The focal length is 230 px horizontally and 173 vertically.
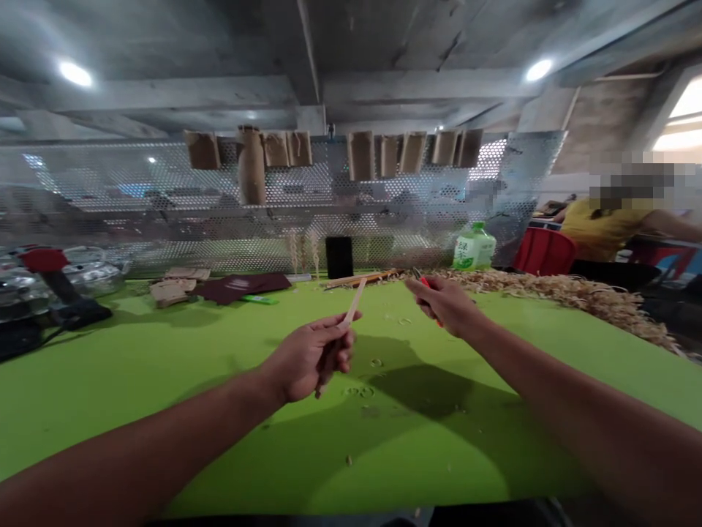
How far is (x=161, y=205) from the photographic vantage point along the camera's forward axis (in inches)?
192.74

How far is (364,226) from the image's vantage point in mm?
1565

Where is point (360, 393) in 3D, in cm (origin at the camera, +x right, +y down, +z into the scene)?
(1.2, 23.0, 30.7)

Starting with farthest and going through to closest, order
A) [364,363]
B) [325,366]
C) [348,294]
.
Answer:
[348,294] > [364,363] > [325,366]

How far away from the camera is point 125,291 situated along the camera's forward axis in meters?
0.65

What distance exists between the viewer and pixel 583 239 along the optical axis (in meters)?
1.51

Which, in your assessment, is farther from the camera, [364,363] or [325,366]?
[364,363]

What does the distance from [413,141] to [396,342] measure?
630mm

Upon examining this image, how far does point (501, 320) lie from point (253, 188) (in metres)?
0.69

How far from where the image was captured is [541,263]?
65.64 inches

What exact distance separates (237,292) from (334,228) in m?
1.07

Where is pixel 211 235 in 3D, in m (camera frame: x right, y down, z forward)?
(-1.501, -0.401, 2.403)

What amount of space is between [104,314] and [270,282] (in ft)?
1.24

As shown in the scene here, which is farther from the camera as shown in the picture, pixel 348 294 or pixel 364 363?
pixel 348 294

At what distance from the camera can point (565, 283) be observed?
60.8 centimetres

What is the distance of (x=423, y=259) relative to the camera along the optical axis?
0.90 meters

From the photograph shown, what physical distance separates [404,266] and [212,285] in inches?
24.08

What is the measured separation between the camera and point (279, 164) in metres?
0.59

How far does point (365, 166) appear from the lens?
622 mm

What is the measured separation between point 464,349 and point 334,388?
0.23 metres

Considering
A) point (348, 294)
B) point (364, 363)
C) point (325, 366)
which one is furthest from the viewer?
point (348, 294)

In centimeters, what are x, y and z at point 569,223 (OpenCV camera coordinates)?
(138.1, -33.4, 157.1)
